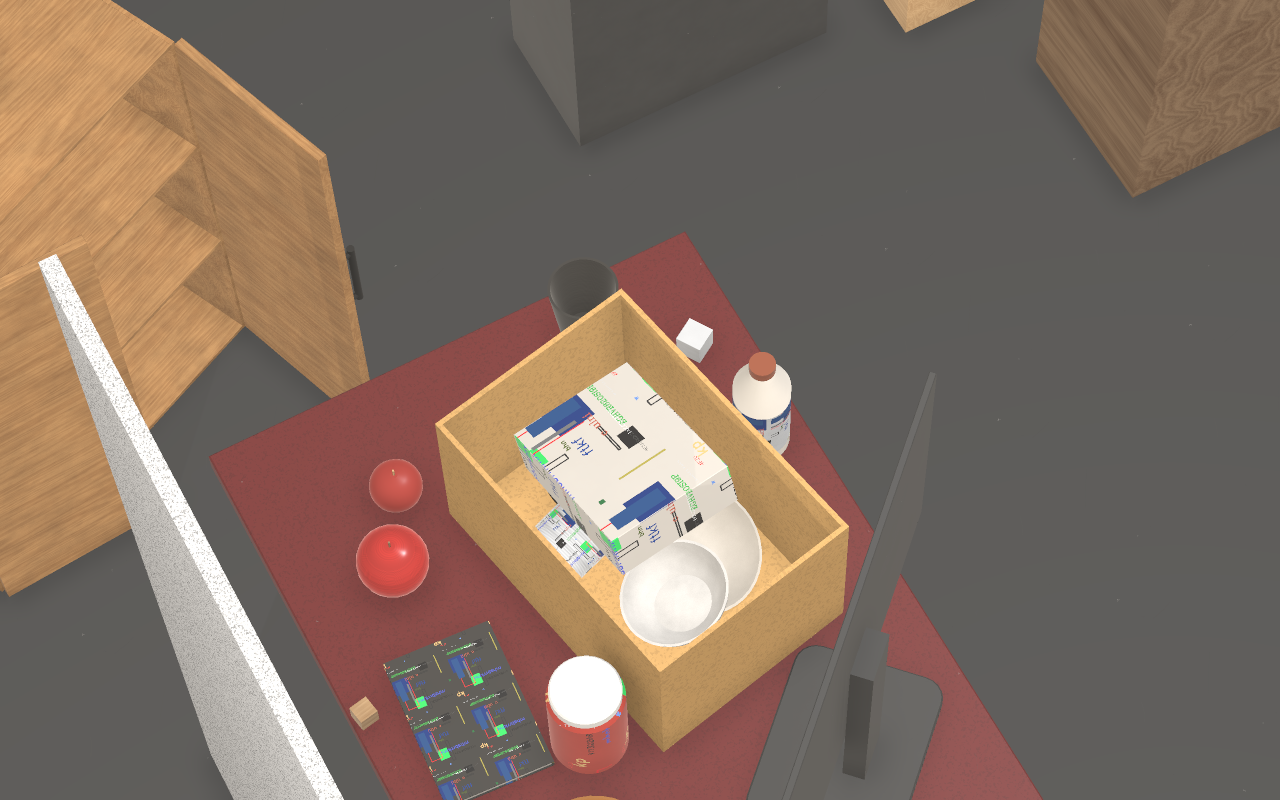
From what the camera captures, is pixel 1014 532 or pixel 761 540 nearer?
pixel 761 540

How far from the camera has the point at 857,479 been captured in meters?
4.831

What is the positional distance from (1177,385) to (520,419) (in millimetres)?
1366

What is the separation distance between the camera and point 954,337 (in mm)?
4933

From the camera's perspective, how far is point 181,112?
4476 mm

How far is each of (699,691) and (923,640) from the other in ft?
0.924

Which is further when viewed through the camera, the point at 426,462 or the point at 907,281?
the point at 907,281

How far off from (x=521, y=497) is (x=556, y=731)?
339 mm

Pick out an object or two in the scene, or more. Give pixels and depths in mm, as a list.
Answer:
- jar [587,715]: 3654 mm
- book [468,714]: 3797 mm

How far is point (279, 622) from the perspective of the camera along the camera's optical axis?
15.580 ft

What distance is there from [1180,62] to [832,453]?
72.3cm

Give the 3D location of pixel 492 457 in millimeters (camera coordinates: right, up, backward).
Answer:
(-165, -64, -3879)

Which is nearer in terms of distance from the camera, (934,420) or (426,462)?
(426,462)

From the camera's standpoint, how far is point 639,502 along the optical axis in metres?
3.672

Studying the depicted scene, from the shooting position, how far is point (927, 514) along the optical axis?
15.759 feet

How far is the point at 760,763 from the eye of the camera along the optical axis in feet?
12.345

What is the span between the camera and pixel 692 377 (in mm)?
3768

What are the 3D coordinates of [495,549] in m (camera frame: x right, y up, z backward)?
(-0.161, -0.166, -3.850)
